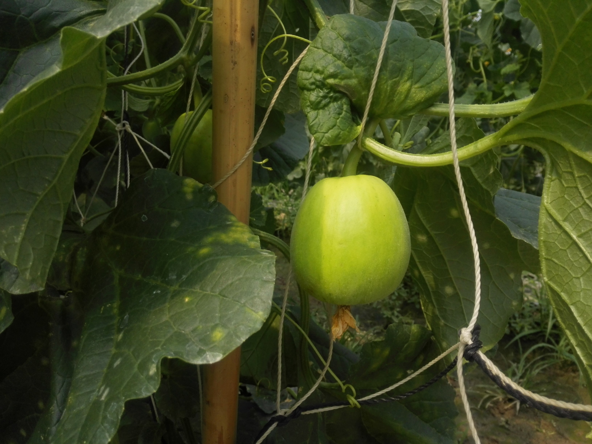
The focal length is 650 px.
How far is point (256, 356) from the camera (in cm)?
67.8
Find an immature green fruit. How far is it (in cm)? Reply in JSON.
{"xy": [350, 241], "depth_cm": 44.2}
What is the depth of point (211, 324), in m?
0.417
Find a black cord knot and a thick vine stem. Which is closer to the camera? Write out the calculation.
Black cord knot: at (473, 344), depth ≈ 42.1 cm
Thick vine stem: at (431, 157), depth ≈ 46.7 cm
Compare the depths: 42.1 < 46.7
Answer: black cord knot
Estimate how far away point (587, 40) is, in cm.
41.8
